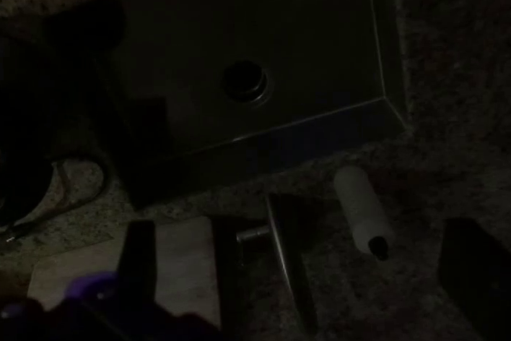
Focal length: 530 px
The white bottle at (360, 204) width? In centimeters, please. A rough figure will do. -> 7 cm
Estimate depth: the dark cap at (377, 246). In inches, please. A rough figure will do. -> 33 in
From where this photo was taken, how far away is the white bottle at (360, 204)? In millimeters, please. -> 909 mm
